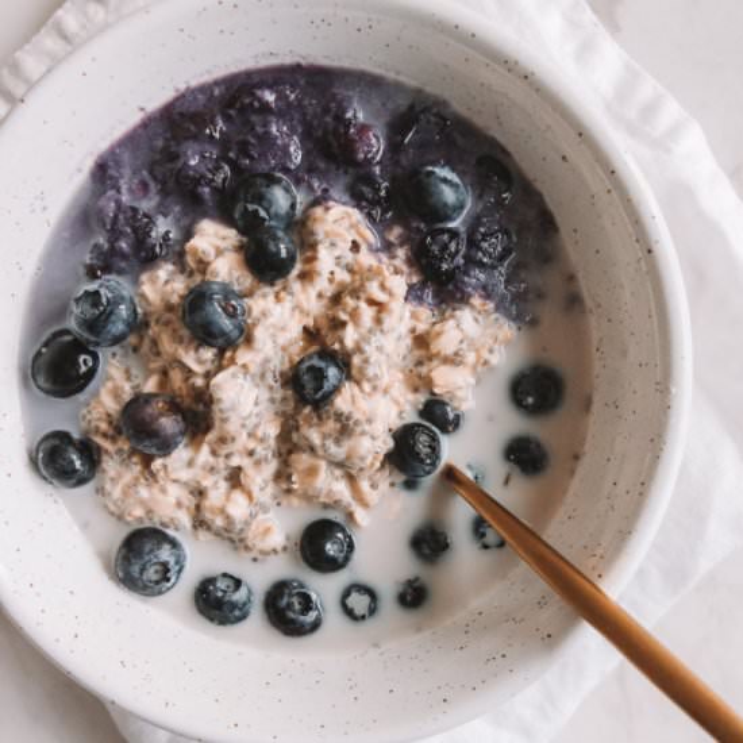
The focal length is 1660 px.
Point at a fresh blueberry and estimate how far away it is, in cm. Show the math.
Location: (150, 561)
Opposite edges: (118, 577), (181, 545)
Size in pixels = sqrt((181 - 118)^2 + (577 - 545)^2) = 71 px
Actual size: about 1.6 cm
Distance from the camera = focal length * actual size / size in pixels = 1660 * 1.6 / 71 = 37.4 cm
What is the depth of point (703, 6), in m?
0.414
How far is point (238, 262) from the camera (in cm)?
36.5
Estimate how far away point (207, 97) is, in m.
0.375
